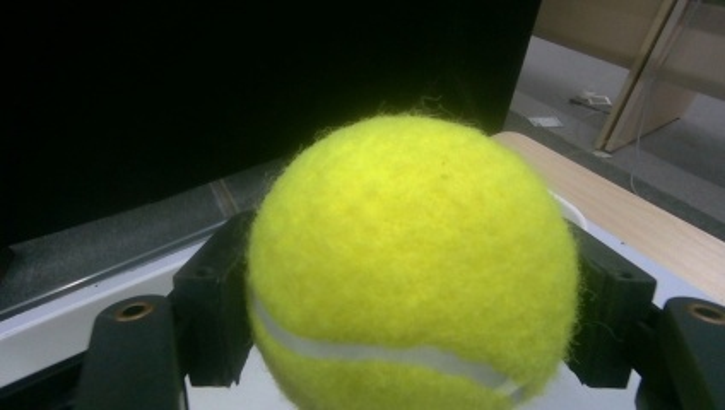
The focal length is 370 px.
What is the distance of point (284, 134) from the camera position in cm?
123.2

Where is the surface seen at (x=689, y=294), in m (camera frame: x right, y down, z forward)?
(0.244, 0.066, 0.273)

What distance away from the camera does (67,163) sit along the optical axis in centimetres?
97.0

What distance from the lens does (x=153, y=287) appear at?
0.173 m

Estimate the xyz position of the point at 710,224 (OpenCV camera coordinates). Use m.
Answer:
(1.178, 0.063, 1.243)

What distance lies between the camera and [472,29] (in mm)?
1213

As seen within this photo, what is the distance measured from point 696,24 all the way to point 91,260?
2.062 m

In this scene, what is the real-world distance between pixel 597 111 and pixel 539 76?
1.455 feet

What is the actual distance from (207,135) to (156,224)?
0.398 m

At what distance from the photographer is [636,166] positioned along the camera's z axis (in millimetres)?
1475

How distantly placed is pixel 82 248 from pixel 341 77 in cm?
100.1

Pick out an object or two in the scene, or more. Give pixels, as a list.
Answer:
- tennis ball (411, 263)

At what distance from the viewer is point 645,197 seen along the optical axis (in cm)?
134.3

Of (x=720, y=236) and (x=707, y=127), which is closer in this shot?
(x=720, y=236)

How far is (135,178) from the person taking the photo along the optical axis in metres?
1.082

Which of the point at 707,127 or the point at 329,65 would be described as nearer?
the point at 329,65

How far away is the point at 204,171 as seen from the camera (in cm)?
118.2
